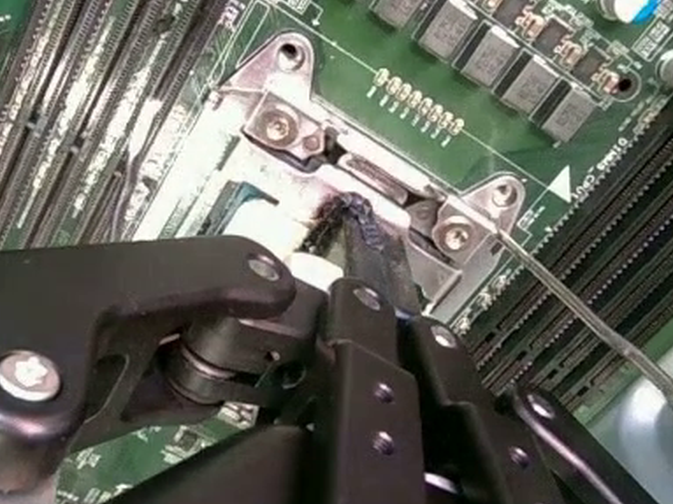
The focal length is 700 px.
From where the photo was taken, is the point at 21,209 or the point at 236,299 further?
the point at 21,209

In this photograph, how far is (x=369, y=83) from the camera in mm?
149

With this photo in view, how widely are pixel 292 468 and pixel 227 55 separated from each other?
0.093 metres

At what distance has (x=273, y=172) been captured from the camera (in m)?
0.152

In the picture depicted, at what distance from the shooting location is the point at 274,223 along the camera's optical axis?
0.156 m

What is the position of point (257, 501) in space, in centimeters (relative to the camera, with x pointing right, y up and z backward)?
(-0.9, -2.8, -7.6)

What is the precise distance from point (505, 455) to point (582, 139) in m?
0.085

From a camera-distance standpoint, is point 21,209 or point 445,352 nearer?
point 445,352

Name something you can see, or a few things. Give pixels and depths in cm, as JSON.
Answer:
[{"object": "lever", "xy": [615, 339], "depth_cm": 11.6}]

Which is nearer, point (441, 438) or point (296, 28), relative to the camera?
point (441, 438)

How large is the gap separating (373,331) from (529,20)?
73 millimetres

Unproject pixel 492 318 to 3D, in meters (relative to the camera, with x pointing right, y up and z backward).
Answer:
(0.039, -0.017, -0.175)

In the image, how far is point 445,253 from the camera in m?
0.161

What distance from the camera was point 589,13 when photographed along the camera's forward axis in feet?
0.472

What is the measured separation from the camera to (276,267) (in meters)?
0.120

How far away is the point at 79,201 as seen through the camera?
158 millimetres

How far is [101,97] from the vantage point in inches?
5.82

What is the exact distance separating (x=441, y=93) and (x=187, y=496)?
10.6 centimetres
